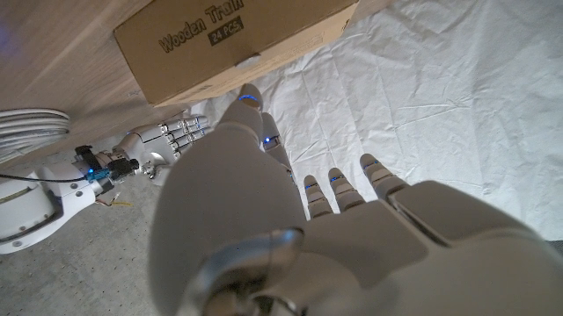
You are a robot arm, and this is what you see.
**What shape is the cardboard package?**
It is a rectangular box with straight edges.

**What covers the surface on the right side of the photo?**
A creased white cloth is spread over it.

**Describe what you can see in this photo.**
A large robot hand fills the foreground, with its fingers reaching over a white cloth. A cardboard box with printed writing sits near the top, and another robot hand and arm are at the left. A coiled pale cable and a grey floor are also visible on the left side.

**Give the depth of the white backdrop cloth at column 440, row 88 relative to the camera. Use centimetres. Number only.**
58.6

